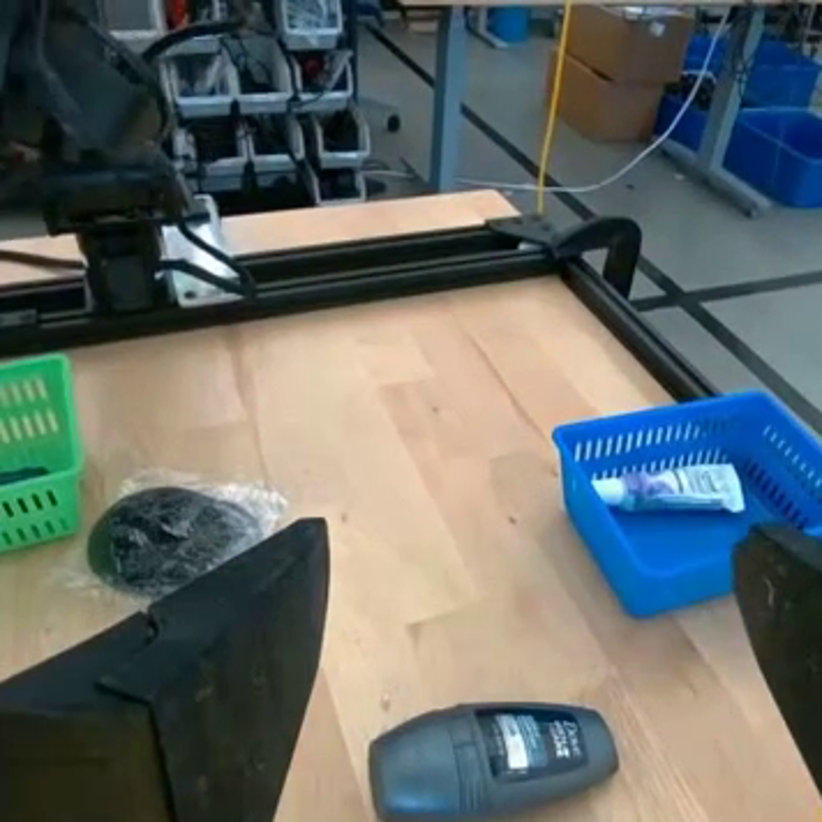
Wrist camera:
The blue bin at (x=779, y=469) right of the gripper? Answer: yes
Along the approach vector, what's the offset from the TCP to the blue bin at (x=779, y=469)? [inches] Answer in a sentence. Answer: For the fingertips to be even with the blue bin at (x=779, y=469), the arm must advance 12.9 inches.
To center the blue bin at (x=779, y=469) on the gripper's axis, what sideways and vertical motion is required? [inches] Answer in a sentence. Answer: The sideways and vertical offset from the gripper's axis to the blue bin at (x=779, y=469) is 7.4 inches right and 5.3 inches down.
